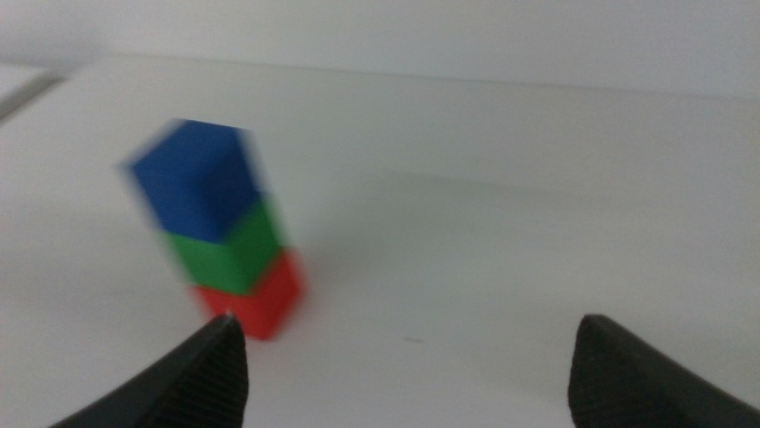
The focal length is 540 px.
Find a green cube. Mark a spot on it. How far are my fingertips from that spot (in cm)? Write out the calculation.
Where the fingertips would meet: pixel (405, 361), depth ~ 11.9 cm
Green cube: pixel (226, 265), depth ~ 33.2 cm
Forward = object depth - fingertip depth = 33.2 - 11.9 = 21.3 cm
Right of the fingertips ~ -9.7 cm
Down from the fingertips ~ -0.2 cm
Total distance = sqrt(forward**2 + right**2 + down**2) = sqrt(21.3**2 + (-9.7)**2 + (-0.2)**2) = 23.4 cm
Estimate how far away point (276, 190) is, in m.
0.513
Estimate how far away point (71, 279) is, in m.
0.460
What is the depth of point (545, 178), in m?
0.476
